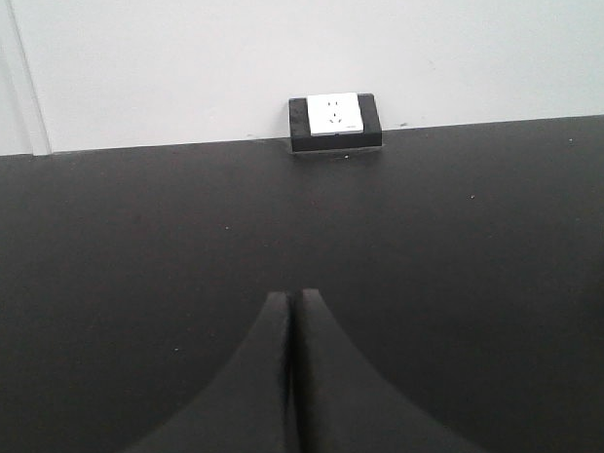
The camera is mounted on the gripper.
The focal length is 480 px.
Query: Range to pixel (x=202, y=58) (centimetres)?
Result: Approximately 79.3 centimeters
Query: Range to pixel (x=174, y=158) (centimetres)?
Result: Approximately 78.4 centimeters
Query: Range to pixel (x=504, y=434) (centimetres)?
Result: Approximately 29.0 centimeters
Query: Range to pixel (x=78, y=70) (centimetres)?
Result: Approximately 78.9 centimeters
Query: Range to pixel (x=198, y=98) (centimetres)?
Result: Approximately 82.4 centimeters
